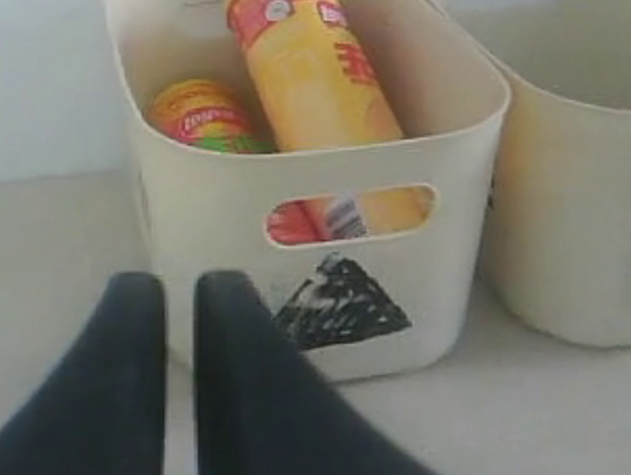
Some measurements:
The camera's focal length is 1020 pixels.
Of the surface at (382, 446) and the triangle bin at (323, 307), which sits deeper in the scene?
The triangle bin at (323, 307) is deeper.

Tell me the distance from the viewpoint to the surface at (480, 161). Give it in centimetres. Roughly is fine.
Approximately 47 centimetres.

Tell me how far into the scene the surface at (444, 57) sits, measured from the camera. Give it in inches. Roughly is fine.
The camera is 22 inches from the surface at (444, 57).

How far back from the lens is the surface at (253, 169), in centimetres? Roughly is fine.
Approximately 43 centimetres.

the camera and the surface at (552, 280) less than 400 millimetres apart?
no

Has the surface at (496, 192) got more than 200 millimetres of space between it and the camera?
yes

